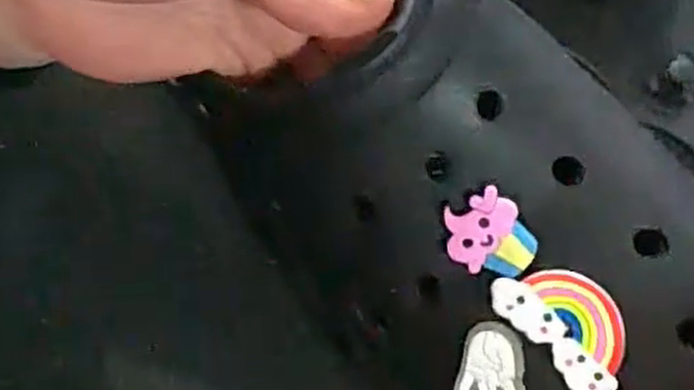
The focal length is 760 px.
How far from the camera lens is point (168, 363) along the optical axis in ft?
0.896

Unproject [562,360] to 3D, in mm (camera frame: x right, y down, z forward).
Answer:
(53, 41, 196)

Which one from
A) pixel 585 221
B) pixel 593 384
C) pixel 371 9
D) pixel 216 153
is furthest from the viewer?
pixel 216 153

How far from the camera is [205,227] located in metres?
0.265

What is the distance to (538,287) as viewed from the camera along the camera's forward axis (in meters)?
0.198

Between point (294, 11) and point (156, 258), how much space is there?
0.130 meters

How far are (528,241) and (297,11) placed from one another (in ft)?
0.272

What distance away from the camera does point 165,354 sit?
273 mm

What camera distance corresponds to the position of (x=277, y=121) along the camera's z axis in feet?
0.796

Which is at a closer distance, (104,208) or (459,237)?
(459,237)

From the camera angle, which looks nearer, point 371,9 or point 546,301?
point 371,9

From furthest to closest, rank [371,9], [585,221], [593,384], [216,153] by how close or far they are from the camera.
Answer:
[216,153] → [585,221] → [593,384] → [371,9]

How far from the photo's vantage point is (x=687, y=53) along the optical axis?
329 mm

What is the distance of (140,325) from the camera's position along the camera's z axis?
0.892 feet

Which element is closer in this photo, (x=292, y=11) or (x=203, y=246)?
(x=292, y=11)

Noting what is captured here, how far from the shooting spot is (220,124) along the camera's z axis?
24.7 cm

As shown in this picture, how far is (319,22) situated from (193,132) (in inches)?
3.66

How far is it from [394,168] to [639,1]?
0.151m

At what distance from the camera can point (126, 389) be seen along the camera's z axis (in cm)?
27.1

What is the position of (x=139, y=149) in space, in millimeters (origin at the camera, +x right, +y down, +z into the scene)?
(-71, -15, 253)

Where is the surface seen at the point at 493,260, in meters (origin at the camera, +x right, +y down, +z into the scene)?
(0.038, 0.017, 0.203)

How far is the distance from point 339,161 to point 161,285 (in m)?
0.080

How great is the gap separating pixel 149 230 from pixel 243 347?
54mm
